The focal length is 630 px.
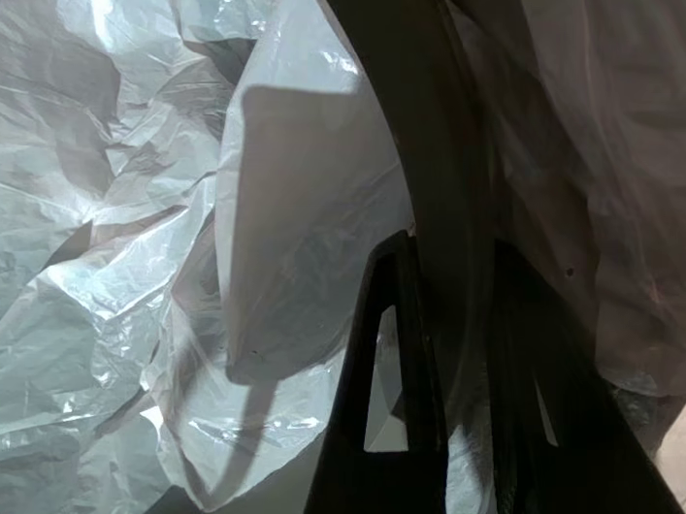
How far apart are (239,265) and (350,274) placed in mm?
25

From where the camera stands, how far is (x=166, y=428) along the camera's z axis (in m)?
0.179

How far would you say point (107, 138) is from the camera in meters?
0.200

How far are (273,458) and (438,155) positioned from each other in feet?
0.349

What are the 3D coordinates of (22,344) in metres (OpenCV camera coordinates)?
(-0.093, 0.026, 0.191)

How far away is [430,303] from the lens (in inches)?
4.30

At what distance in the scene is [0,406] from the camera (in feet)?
0.618

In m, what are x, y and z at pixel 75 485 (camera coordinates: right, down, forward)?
(-0.077, 0.067, 0.187)

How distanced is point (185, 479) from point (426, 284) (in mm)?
108

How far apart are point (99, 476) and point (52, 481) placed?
0.014 metres

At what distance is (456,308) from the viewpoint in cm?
10.8

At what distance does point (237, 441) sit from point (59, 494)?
60 millimetres

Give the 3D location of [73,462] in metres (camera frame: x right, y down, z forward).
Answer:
(-0.078, 0.060, 0.188)

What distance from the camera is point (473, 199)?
0.328 ft

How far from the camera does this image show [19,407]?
0.189 m

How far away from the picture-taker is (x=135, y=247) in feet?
0.625

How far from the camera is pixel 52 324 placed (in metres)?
0.191
